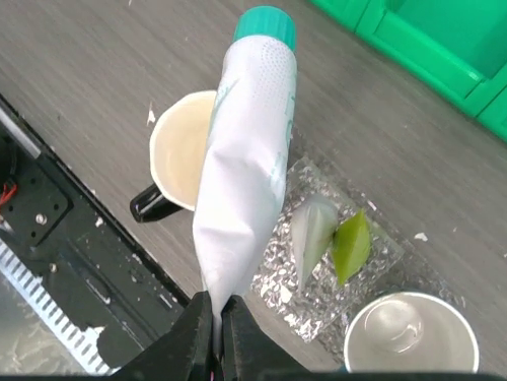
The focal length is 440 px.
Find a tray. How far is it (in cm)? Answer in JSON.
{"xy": [287, 287], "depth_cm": 32.6}
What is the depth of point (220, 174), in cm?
14.9
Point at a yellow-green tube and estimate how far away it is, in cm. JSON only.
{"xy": [353, 244], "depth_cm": 25.3}
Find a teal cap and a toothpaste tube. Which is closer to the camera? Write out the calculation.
Teal cap: pixel (265, 23), depth ≈ 17.6 cm
Toothpaste tube: pixel (243, 172), depth ≈ 15.0 cm
Depths: 15.0 < 17.6
Closer to the camera: toothpaste tube
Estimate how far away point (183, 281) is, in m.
0.435
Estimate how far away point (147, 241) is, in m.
0.444
